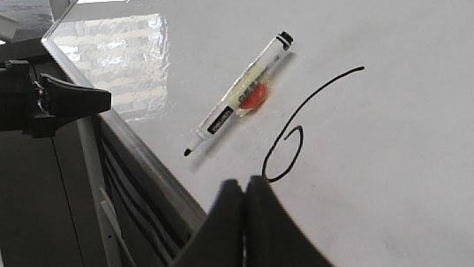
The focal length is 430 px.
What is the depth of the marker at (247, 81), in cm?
40.0
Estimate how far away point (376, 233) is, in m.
0.26
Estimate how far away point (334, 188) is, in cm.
28.7
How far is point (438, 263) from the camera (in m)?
0.23
